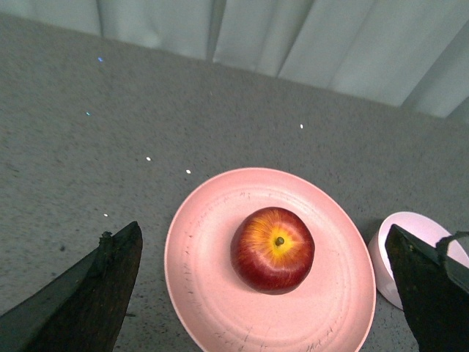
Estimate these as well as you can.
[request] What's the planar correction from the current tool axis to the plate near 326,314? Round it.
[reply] 9 cm to the right; 20 cm down
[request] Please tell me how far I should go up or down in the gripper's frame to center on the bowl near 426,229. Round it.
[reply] 17 cm down
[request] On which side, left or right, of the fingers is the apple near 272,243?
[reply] right
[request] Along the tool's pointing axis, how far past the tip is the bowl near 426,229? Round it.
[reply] around 20 cm
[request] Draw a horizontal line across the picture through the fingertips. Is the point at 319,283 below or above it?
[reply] below
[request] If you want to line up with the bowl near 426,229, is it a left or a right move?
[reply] right
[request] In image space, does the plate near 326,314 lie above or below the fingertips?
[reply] below
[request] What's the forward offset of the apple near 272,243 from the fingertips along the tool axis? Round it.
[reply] around 12 cm
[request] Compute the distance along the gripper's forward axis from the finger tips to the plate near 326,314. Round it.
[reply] around 11 cm
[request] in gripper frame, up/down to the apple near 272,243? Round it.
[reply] 11 cm down
